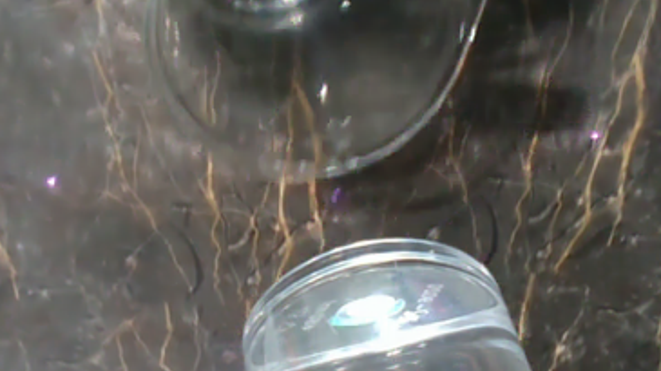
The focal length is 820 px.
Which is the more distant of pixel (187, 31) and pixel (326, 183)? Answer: Pixel (326, 183).
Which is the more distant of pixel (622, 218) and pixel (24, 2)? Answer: Pixel (622, 218).
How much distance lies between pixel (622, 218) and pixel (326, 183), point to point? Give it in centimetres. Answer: Roughly 15.2 centimetres.
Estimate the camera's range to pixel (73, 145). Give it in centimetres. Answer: Roughly 34.2 centimetres.
